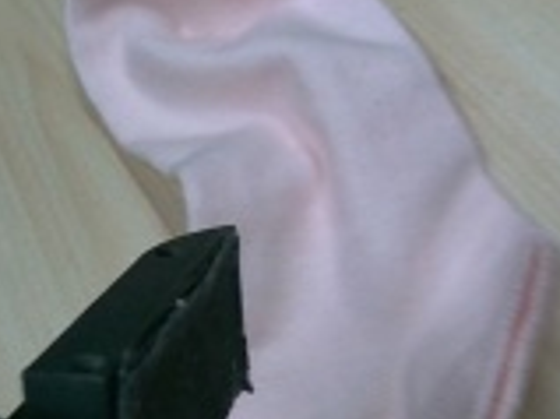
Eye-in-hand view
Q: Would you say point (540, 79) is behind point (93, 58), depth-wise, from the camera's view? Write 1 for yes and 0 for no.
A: 0
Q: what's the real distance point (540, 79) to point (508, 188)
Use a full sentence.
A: Taking depth into account, point (540, 79) and point (508, 188) are 3.1 cm apart.
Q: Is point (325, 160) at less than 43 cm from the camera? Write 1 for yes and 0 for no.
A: 1
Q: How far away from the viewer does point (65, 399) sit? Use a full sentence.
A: Measured from the camera, point (65, 399) is 6.9 cm away.
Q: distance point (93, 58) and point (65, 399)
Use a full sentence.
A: The vector from point (93, 58) to point (65, 399) has a length of 15.7 cm.
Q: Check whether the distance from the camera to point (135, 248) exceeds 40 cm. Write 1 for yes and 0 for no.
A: 0
